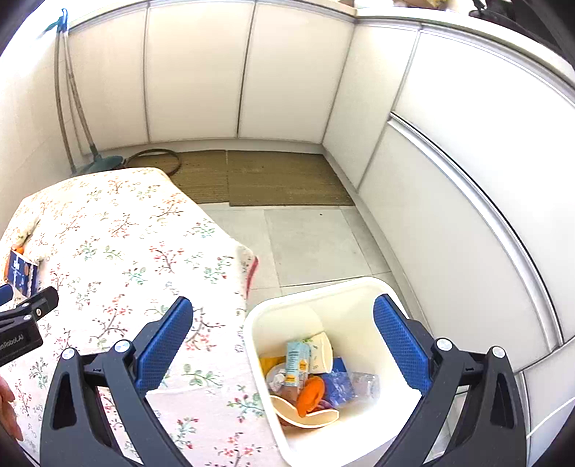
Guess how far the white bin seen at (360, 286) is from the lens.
12.2 inches
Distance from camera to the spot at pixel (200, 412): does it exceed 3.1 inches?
yes
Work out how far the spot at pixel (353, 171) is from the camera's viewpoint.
31.1 inches
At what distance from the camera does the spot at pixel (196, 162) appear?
34.8 inches
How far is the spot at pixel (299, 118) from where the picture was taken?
35.5 inches
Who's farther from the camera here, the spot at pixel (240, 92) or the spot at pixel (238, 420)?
the spot at pixel (240, 92)
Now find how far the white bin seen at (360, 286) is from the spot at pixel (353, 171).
23.2 inches
